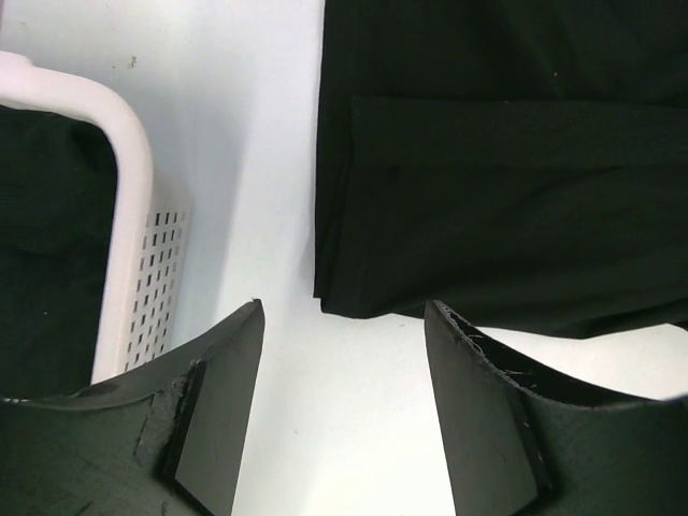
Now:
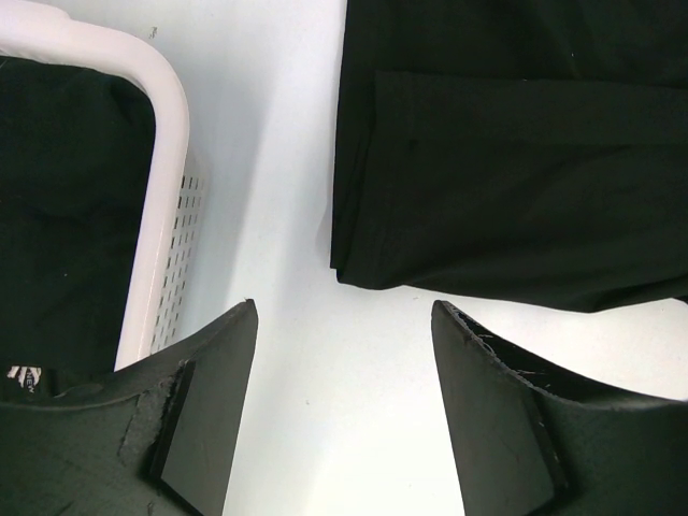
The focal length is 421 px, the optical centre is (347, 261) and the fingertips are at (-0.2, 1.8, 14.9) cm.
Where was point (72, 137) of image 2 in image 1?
[40, 180]
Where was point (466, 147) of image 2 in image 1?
[448, 172]
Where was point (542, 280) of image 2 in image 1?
[531, 306]
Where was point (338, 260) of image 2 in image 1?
[321, 290]
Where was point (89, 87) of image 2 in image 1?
[54, 132]
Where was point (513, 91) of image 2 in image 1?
[494, 114]
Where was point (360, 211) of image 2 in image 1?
[342, 240]
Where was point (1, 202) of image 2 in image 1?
out of view
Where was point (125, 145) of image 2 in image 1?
[91, 188]
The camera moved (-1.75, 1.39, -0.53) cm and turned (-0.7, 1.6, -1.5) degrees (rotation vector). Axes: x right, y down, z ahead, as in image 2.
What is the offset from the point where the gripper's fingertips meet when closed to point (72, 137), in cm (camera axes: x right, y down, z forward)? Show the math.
Match in image 1: (40, 180)
Lens distortion: small
With the camera's turn undone = (40, 180) rotated by (0.7, -1.6, 1.5) degrees = (23, 165)
Disparity in x = 23 - 72 = -49 px
Pixels from centre = 23 - 347 = -324 px
Depth = (focal length * move right - pixels from centre * move ahead) / disparity = (421 * (-1.75) - (-324) * (-0.53)) / (-49) = (-736.75 - 171.72) / (-49) = -908.47 / (-49) = 18.5 cm
Right of the camera: about -12.2 cm
Down from the camera: about -5.6 cm
From the fingertips = (right, down, depth) - fingertips = (-12.2, -5.6, 18.5) - (-0.2, 1.8, 14.9) = (-12.0, -7.4, 3.6) cm
Between the fingers? no
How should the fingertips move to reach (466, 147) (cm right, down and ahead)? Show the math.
Match in image 1: (448, 172)
Lens distortion: small
With the camera's turn undone = (448, 172) rotated by (0.7, -1.6, 1.5) degrees = (438, 170)
Disparity in x = 438 - 466 = -28 px
Pixels from centre = 438 - 347 = 91 px
Depth = (focal length * move right - pixels from centre * move ahead) / disparity = (421 * (-1.75) - 91 * (-0.53)) / (-28) = (-736.75 - (-48.23)) / (-28) = -688.52 / (-28) = 24.6 cm
Right of the camera = (x - centre x) * depth / focal length = (466 - 347) * 24.6 / 421 = 7.0 cm
Down from the camera = (y - centre y) * depth / focal length = (147 - 261) * 24.6 / 421 = -6.7 cm
From the fingertips = (right, down, depth) - fingertips = (7.0, -6.7, 24.6) - (-0.2, 1.8, 14.9) = (7.2, -8.5, 9.7) cm
Between the fingers? no
